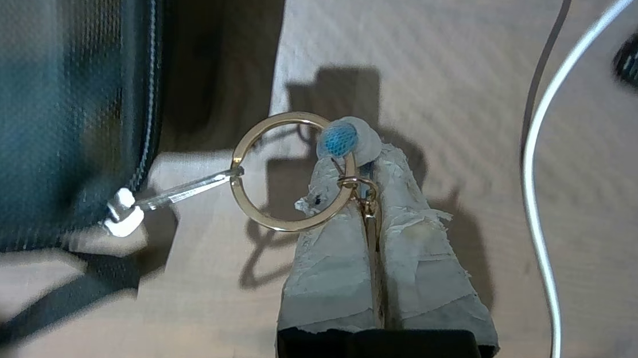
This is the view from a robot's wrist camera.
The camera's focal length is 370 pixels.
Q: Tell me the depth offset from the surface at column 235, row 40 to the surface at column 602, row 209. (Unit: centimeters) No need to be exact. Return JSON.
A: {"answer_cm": 7}
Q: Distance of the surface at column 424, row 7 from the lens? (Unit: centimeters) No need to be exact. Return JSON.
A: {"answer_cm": 25}
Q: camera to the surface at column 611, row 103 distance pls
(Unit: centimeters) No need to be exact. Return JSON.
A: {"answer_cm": 29}
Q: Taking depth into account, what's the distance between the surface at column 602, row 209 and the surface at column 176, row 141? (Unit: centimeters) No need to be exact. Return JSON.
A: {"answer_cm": 35}
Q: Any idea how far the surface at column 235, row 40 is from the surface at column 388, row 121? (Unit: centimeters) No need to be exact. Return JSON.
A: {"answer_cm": 12}
